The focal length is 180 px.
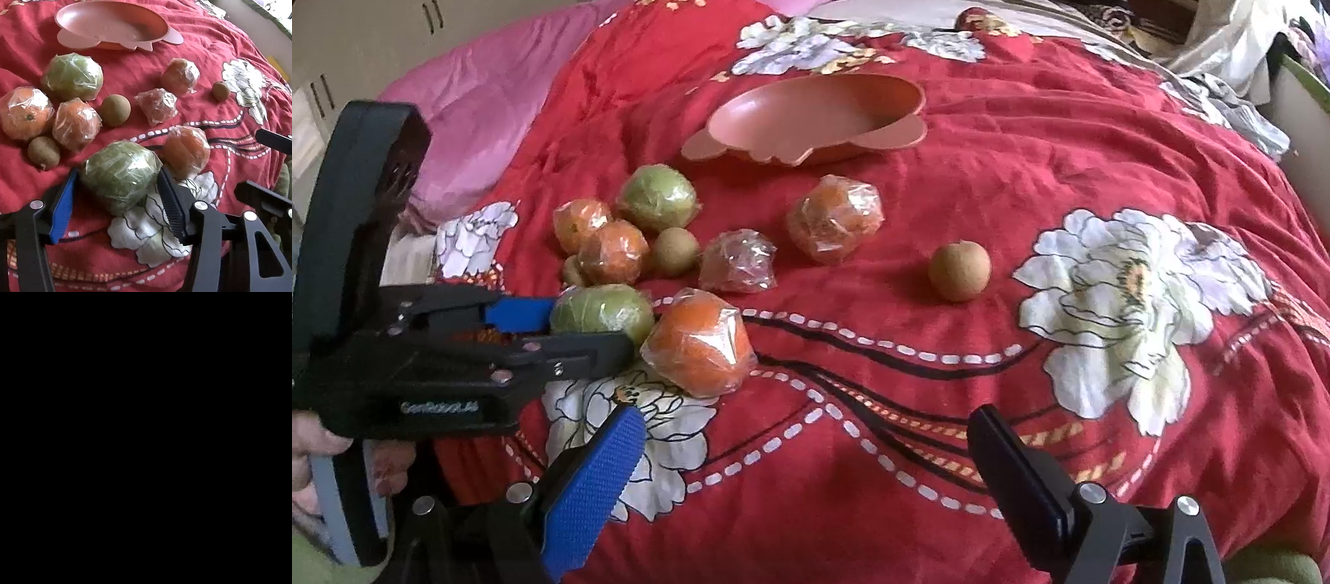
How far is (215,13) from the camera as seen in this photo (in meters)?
0.45

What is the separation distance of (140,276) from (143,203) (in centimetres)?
5.9

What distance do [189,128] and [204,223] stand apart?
83 millimetres

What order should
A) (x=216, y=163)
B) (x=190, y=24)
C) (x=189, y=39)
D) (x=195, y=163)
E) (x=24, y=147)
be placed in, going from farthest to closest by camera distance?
(x=190, y=24) > (x=189, y=39) > (x=216, y=163) > (x=195, y=163) > (x=24, y=147)

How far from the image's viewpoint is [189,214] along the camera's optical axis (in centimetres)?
8.1

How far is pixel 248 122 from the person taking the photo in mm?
208

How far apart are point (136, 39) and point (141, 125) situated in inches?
5.35

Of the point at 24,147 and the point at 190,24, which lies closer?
the point at 24,147

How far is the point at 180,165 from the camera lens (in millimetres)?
132

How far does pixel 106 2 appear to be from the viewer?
0.668 ft

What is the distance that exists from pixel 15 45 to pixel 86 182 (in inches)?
6.58

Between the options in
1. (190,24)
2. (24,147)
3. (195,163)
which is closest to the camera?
(24,147)

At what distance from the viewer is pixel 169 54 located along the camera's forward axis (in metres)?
0.20

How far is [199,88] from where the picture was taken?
0.20 meters

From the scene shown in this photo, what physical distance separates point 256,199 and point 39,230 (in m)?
0.13

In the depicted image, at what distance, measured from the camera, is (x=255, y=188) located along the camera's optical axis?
4.09 inches

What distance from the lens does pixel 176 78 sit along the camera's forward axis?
165 mm

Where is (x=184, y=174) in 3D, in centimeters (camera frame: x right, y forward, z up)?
(3.1, 13.4, -2.2)

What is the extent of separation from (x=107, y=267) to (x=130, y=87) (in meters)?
0.16

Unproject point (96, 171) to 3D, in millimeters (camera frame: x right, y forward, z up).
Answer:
(-29, 102, -16)

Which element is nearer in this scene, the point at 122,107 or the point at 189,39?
the point at 122,107

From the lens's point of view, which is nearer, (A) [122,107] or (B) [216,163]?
(A) [122,107]

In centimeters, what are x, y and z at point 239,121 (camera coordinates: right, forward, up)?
(12.1, 20.2, 2.8)
